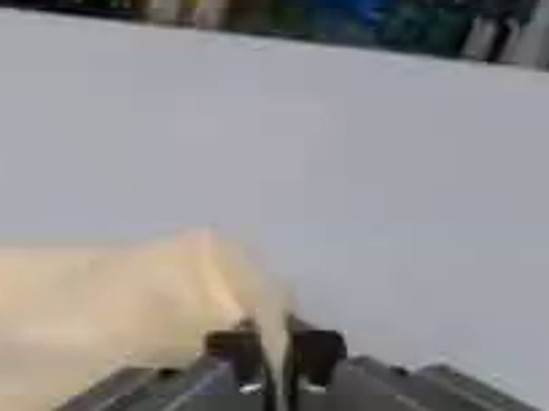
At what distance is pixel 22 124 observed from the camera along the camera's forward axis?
0.390m

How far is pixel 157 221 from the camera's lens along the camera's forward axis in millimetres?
366

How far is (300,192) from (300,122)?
0.061 metres

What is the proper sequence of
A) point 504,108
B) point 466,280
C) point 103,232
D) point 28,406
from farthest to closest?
point 504,108
point 466,280
point 103,232
point 28,406

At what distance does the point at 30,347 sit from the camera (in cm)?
28.5

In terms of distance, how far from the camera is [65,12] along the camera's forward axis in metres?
1.268

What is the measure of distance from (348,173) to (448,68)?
170 mm

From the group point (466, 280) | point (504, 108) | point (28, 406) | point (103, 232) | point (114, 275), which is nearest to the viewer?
point (28, 406)

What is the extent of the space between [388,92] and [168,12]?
85.2 centimetres

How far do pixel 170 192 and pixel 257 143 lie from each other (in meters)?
0.066

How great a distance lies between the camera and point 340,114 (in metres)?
0.484

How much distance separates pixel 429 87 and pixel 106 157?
9.08 inches

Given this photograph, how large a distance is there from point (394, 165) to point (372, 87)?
78 millimetres

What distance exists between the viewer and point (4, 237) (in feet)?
1.084

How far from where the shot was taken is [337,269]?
0.375 m

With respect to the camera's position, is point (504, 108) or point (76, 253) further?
point (504, 108)

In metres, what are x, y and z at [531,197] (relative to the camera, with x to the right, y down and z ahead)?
(0.133, -0.005, 0.473)

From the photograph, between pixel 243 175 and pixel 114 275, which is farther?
pixel 243 175

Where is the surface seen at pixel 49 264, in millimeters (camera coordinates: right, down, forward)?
(-79, 20, 310)

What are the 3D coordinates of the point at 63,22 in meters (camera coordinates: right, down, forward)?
(-0.116, -0.100, 0.475)

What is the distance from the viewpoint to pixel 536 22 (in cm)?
132.5

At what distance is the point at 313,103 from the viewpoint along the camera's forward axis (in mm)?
483
